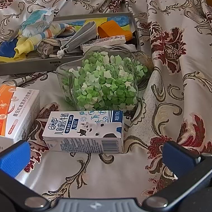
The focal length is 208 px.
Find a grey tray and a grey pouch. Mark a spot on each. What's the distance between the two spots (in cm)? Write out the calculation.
Grey tray: at (27, 66), depth ~ 45.5 cm
Grey pouch: at (79, 39), depth ~ 42.4 cm
Offset in the image plane ~ 13.2 cm
Depth offset = 45.5 - 42.4 = 3.1 cm
Distance = sqrt(offset in the image plane**2 + depth offset**2) = sqrt(13.2**2 + 3.1**2) = 13.6 cm
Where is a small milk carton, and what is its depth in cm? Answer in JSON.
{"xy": [84, 131], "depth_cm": 28.0}
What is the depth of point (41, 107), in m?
0.368
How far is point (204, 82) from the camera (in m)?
0.309
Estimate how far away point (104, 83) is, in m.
0.337
